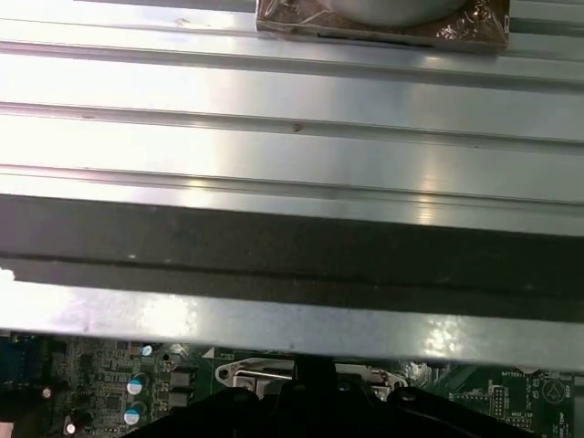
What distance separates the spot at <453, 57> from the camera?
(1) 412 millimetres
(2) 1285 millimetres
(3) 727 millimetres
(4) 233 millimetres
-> 4
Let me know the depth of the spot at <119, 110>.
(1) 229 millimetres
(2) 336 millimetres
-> 1
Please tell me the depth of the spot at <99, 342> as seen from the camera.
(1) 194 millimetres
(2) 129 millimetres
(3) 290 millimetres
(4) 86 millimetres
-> 1
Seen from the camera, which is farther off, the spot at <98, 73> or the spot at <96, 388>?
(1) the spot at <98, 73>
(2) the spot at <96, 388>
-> 1
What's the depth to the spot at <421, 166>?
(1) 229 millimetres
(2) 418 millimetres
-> 1
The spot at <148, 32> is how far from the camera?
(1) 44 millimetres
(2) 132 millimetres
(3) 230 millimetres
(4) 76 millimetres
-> 3
